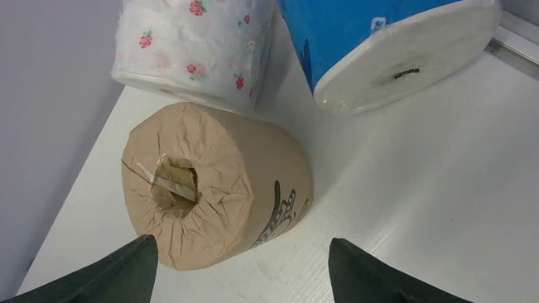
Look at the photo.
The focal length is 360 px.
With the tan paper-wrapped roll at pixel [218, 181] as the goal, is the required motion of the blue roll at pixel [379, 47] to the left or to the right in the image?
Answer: left
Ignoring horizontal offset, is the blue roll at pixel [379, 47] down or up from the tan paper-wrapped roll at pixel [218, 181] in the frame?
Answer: up
